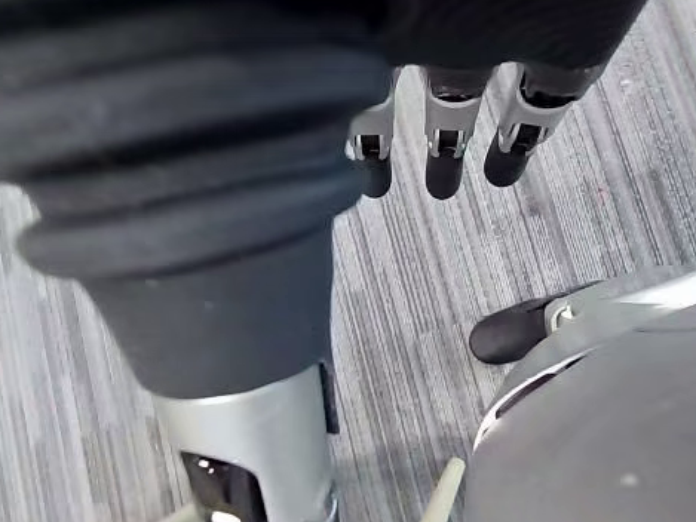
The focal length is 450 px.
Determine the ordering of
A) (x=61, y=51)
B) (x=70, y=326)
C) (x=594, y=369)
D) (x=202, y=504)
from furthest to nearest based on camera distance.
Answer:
(x=70, y=326) → (x=594, y=369) → (x=202, y=504) → (x=61, y=51)

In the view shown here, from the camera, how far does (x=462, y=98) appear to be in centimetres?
13.3

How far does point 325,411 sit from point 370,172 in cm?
10.3

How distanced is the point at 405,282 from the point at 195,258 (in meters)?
0.55

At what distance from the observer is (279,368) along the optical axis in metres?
0.06

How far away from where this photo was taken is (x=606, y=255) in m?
0.52

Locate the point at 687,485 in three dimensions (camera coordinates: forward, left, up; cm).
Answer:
(6.1, -5.1, -3.3)

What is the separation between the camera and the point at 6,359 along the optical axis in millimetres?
821

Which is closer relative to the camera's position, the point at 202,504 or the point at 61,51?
the point at 61,51

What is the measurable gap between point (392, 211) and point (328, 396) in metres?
0.56

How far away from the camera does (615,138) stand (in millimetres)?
542

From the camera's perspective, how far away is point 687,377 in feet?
0.26

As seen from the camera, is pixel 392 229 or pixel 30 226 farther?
pixel 392 229

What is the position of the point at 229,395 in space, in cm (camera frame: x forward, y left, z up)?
(6.0, 1.6, -1.8)

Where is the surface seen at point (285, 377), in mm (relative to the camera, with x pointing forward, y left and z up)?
(64, 9, -17)

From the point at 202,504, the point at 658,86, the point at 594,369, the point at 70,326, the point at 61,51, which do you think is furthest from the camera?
the point at 70,326

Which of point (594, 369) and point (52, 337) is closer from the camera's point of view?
point (594, 369)

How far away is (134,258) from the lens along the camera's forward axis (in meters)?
0.05

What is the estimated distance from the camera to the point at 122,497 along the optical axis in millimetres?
683

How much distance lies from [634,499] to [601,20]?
0.237 feet

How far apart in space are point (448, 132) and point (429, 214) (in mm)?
452

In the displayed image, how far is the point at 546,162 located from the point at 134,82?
1.940 feet

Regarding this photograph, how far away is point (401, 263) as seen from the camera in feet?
1.97
